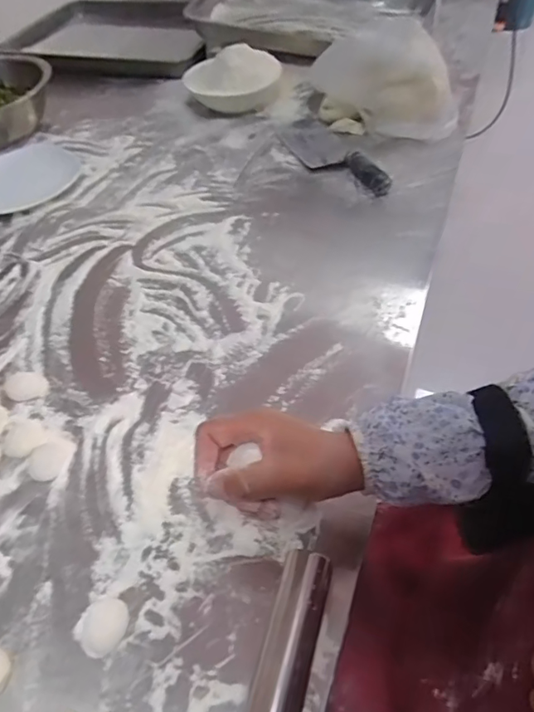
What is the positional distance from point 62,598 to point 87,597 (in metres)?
0.020

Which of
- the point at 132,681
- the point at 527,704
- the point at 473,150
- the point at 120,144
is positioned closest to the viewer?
the point at 527,704

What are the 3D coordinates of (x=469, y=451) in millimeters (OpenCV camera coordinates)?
(135, 63, 342)

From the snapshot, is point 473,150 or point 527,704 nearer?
point 527,704

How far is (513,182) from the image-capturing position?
5.270 feet

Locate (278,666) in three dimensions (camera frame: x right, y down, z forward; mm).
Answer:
(7, 200, 331)

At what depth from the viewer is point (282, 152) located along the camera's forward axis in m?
0.785

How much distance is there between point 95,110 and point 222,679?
98.0cm

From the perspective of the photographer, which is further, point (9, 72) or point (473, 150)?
point (473, 150)

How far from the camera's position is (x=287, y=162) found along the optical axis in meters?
0.770

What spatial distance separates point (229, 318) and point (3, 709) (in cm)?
39.5

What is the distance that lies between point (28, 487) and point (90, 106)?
2.598 feet

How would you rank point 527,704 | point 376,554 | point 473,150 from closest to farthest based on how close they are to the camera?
point 527,704 < point 376,554 < point 473,150

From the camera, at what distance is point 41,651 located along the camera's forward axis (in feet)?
1.249

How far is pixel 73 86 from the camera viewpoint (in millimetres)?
968

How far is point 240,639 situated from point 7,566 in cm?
20.4

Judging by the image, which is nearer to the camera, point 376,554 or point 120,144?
point 376,554

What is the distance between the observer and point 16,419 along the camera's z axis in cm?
51.9

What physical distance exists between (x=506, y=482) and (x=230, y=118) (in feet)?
2.386

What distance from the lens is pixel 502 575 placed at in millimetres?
385

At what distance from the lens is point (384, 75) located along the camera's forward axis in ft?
2.385

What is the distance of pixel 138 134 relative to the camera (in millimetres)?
867

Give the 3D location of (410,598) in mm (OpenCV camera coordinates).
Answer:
(126, 214, 453)
